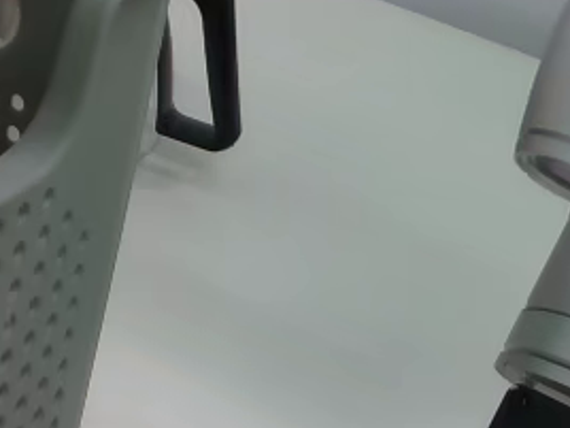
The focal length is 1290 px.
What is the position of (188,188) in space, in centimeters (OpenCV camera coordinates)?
(-4.5, -1.2, 61.7)

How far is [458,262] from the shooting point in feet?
2.01

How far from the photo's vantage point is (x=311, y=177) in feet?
2.16

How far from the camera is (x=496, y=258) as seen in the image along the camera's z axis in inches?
24.49

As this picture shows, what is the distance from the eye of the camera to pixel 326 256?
1.933 ft

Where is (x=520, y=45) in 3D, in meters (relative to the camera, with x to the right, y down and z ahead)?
(0.171, -0.122, 0.941)

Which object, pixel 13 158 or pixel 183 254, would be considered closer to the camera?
pixel 13 158

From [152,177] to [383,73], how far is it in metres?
0.23

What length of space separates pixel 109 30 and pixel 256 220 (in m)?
0.32

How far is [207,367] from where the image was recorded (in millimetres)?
497

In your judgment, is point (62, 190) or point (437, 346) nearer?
point (62, 190)

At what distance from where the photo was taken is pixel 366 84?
0.78m

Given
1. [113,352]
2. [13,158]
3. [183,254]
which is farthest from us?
[183,254]

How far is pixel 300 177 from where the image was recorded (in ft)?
2.15

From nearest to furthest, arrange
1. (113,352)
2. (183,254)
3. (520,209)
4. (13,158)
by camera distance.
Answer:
(13,158)
(113,352)
(183,254)
(520,209)

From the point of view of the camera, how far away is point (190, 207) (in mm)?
602

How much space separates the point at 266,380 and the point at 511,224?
8.27 inches

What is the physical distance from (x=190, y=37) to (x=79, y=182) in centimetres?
47.2

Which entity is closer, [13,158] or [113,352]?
[13,158]

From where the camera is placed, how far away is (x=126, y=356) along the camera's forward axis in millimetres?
491

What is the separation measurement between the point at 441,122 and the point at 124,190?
432 mm

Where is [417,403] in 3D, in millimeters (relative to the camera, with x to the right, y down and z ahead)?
(52, 75, 504)

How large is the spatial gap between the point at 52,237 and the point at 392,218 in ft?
1.12
